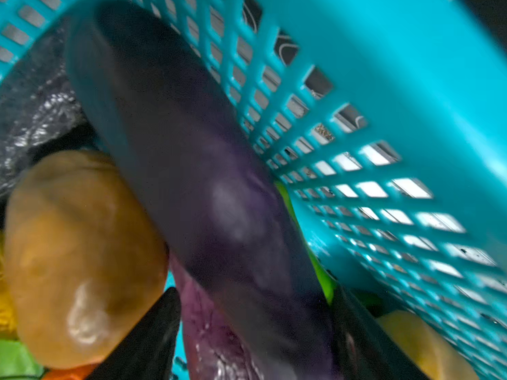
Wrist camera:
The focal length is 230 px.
In gripper terms, how much left/right and up/down until the tool tip points at the dark purple eggplant located at 157,107?
A: left 29 millimeters and down 72 millimeters B: right 29 millimeters and up 72 millimeters C: right 29 millimeters and down 72 millimeters D: left 29 millimeters and up 72 millimeters
Answer: D: left 29 millimeters and up 72 millimeters
Along the gripper's pointing direction, would the dark purple eggplant located at 157,107 lie beyond a 20 millimeters advance?
A: Yes B: No
Answer: B: No
